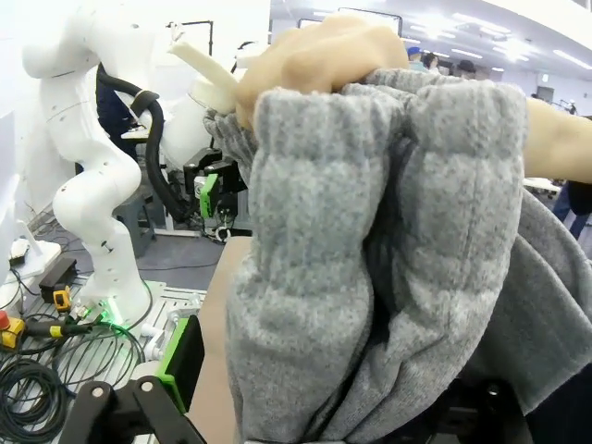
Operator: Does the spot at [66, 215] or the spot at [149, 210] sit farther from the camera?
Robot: spot at [149, 210]
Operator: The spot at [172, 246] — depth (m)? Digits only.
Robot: 2.5
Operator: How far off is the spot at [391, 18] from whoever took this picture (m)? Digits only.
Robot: 3.8
